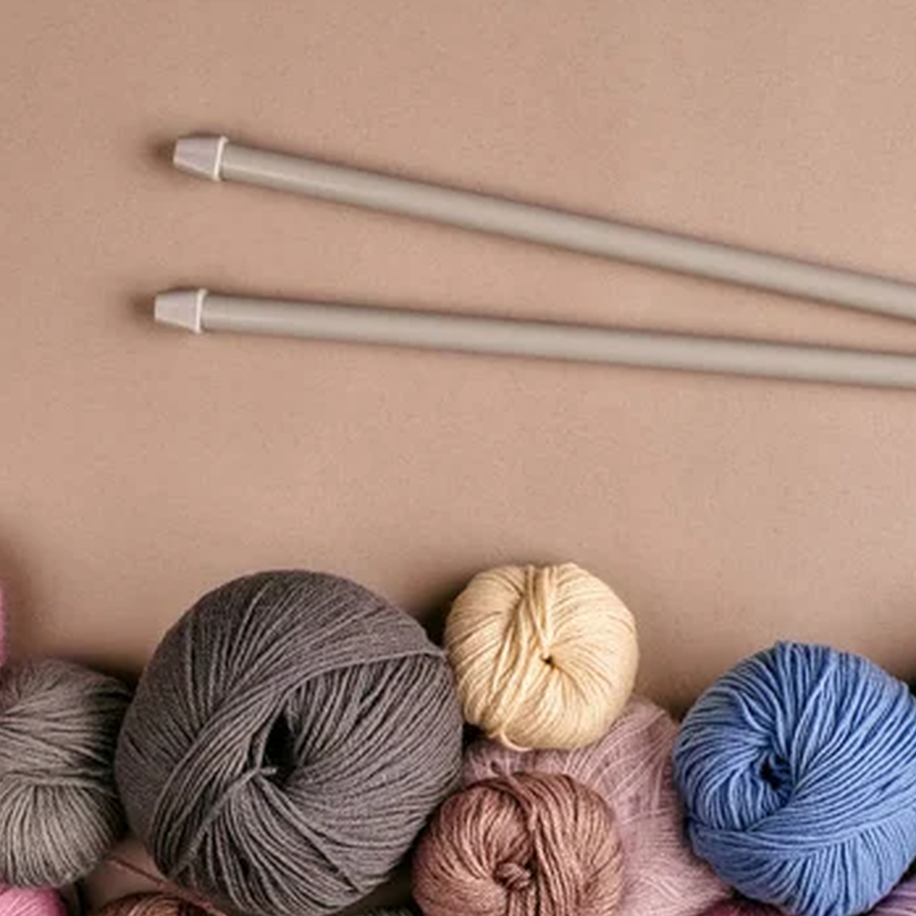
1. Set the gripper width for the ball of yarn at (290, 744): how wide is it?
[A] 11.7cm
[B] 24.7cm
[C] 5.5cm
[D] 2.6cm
A
